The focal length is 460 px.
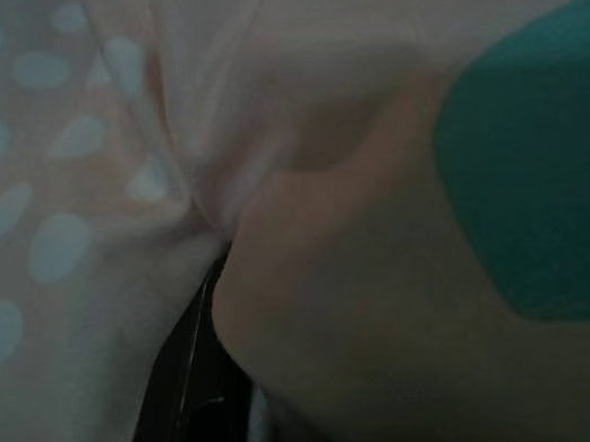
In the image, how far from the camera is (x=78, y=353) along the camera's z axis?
8.3 cm

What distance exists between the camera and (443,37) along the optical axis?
2.45 inches

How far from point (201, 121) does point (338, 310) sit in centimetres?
4.3

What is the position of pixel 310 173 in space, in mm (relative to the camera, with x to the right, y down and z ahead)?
(2, -8, 72)

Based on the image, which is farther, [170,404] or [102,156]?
[102,156]

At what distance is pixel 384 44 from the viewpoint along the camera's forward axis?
0.066 m

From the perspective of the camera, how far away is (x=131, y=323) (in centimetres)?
8.6

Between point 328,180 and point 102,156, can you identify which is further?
point 102,156

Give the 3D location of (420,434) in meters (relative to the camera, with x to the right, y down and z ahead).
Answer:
(0.017, 0.029, 0.064)

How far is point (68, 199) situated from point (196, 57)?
3.9cm

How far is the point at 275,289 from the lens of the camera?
2.82 inches

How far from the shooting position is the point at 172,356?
2.89 inches

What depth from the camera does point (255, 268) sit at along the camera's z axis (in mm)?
75

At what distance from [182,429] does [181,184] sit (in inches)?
1.76

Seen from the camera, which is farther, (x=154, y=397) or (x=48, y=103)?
(x=48, y=103)

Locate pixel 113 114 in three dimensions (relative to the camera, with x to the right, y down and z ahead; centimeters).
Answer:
(-4.0, -2.4, 9.9)

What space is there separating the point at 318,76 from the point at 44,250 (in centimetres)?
6.3

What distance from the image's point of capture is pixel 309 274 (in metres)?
0.069

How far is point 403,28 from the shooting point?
65 millimetres

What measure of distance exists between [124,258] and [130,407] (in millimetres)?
27
